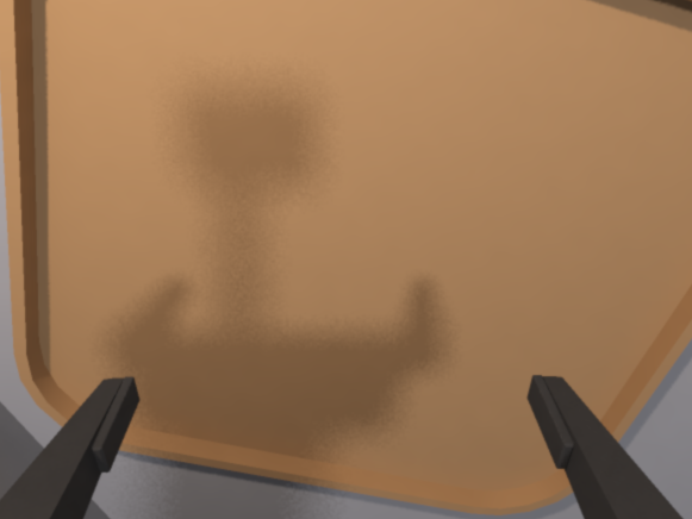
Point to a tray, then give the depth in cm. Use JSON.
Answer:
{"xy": [362, 217], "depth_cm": 24.1}

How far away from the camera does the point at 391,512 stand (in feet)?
1.12

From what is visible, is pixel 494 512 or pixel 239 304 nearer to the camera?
pixel 239 304

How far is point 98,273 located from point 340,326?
0.388 ft

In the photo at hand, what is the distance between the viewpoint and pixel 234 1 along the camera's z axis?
20.0cm

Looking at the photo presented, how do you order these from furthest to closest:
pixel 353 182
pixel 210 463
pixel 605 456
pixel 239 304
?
pixel 210 463, pixel 239 304, pixel 353 182, pixel 605 456

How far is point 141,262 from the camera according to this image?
0.827ft

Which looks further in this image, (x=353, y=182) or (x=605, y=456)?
(x=353, y=182)

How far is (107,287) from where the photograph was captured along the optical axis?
0.26m

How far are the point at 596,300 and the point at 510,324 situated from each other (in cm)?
4.2

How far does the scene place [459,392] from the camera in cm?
28.9

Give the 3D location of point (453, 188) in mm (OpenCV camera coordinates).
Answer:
(46, -31, 235)

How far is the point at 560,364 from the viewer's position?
0.919 ft

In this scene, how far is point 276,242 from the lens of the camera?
0.25 meters

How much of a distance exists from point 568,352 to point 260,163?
18.1 cm

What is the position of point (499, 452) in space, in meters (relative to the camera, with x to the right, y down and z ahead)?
(0.089, 0.112, 0.311)

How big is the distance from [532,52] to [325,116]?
0.08 m

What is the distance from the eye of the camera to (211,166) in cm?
23.0
